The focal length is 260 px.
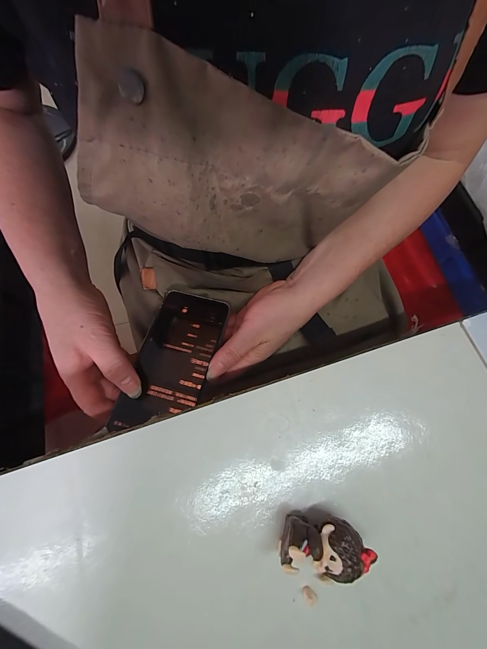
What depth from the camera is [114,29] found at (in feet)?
0.38

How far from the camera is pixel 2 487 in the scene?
144 mm

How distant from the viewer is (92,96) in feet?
0.43

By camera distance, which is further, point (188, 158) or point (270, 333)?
point (270, 333)

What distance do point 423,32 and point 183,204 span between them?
5.92 inches

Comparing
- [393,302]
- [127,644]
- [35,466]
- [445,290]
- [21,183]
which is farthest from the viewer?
[445,290]

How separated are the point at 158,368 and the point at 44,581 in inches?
6.04

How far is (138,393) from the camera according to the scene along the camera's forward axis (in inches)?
9.21

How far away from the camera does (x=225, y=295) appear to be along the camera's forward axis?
297 mm

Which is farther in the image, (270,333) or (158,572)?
(270,333)

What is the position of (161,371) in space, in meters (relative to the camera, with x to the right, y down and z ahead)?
(-0.080, 0.046, 0.258)

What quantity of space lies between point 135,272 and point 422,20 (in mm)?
305

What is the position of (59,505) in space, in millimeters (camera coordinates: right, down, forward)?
(-102, 100, 145)

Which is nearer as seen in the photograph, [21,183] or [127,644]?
[127,644]

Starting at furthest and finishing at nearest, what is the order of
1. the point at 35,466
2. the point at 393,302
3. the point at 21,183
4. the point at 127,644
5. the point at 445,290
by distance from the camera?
1. the point at 445,290
2. the point at 393,302
3. the point at 21,183
4. the point at 35,466
5. the point at 127,644

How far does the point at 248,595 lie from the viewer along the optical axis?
0.14m

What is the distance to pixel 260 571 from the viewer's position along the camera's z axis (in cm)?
13.9

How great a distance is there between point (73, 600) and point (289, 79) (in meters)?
0.29

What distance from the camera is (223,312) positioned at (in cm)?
28.6

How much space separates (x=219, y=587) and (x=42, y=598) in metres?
0.09

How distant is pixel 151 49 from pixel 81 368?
221 millimetres

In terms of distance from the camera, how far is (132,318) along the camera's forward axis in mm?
334

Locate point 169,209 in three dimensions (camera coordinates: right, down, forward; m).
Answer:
(-0.050, -0.077, 0.177)
